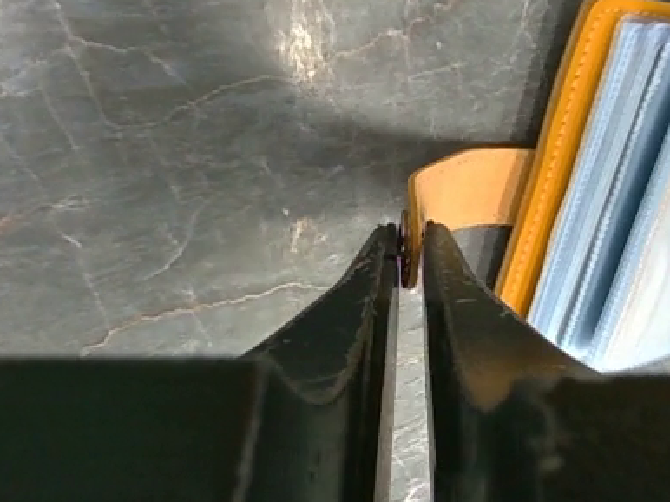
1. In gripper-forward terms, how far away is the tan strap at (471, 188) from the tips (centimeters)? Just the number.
2.2
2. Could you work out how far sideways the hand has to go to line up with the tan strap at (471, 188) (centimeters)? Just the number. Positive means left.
-1.5
